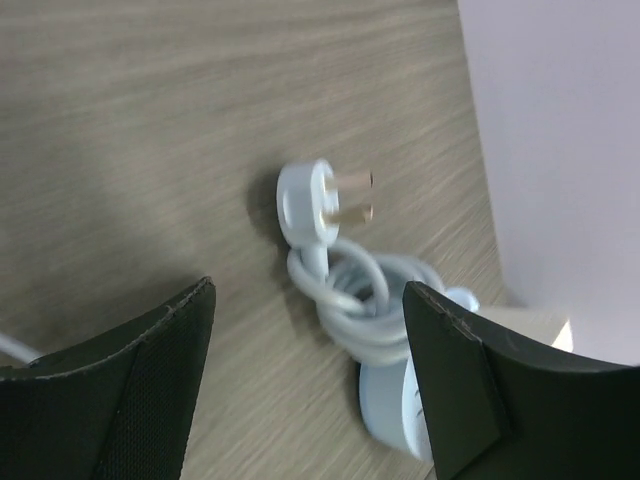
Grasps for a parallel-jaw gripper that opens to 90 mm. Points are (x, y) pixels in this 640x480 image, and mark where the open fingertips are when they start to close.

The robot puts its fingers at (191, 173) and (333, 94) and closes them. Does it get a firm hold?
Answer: No

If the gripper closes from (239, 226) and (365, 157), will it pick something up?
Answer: Yes

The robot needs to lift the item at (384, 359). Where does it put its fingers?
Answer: [[307, 350], [357, 172]]

